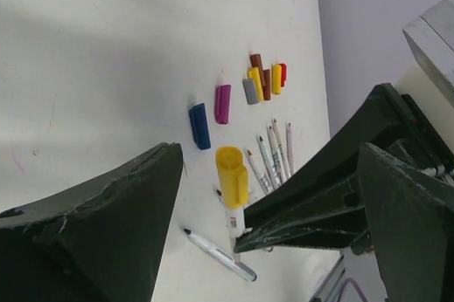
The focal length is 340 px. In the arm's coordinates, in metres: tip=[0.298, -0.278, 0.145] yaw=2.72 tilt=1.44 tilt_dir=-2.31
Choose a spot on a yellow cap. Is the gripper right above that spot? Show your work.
Yellow cap: at (233, 171)
Spot straight below the gripper: (68, 168)
Offset right in the image ~ -0.008 m (as if seen from straight overhead; perspective puts the point's pixel right of the landing spot)
Offset up in the image ~ -0.009 m
Image right, in the arm's axes = (cos(yaw), sin(yaw)) = (cos(2.72), sin(2.72)) = (-0.912, 0.409)
Image up, in the arm's axes = (-sin(yaw), cos(yaw)) = (-0.409, -0.912)
Move = offset right * image right + offset up * image up = -0.008 * (-0.912, 0.409) + (-0.009) * (-0.409, -0.912) = (0.011, 0.005) m
New position = tip + move = (0.298, -0.278) + (0.011, 0.005) = (0.309, -0.273) m
Length of the move = sqrt(0.011**2 + 0.005**2) = 0.012 m
Lined up (within 0.02 m)? 0.012 < 0.02, so yes
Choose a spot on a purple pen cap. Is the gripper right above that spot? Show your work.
Purple pen cap: at (223, 90)
Spot straight below the gripper: (68, 168)
Offset right in the image ~ 0.141 m
Offset up in the image ~ 0.104 m
Image right, in the arm's axes = (cos(yaw), sin(yaw)) = (cos(2.72), sin(2.72)) = (-0.912, 0.409)
Image up, in the arm's axes = (-sin(yaw), cos(yaw)) = (-0.409, -0.912)
Move = offset right * image right + offset up * image up = 0.141 * (-0.912, 0.409) + 0.104 * (-0.409, -0.912) = (-0.171, -0.037) m
New position = tip + move = (0.298, -0.278) + (-0.171, -0.037) = (0.127, -0.315) m
Length of the move = sqrt((-0.171)**2 + (-0.037)**2) = 0.175 m
Lined up (within 0.02 m)? 0.175 >= 0.02, so no
